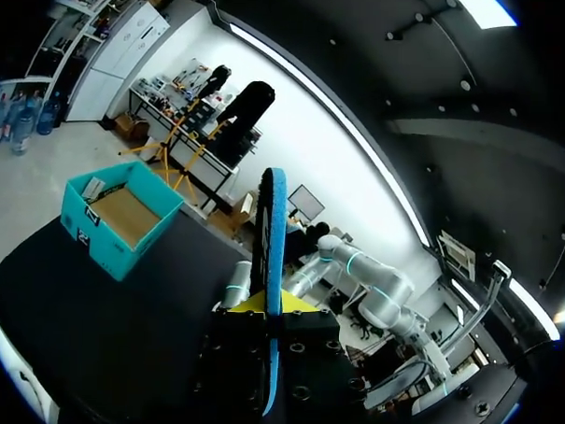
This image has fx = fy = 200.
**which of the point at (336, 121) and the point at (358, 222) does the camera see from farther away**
The point at (358, 222).

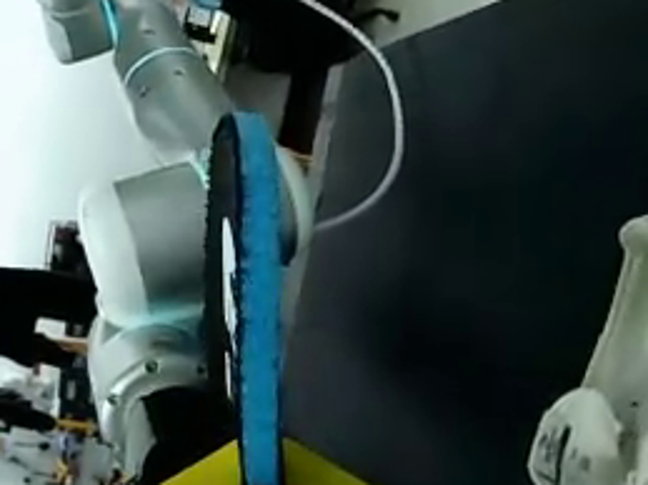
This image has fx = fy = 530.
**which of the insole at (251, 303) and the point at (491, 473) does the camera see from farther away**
The point at (491, 473).

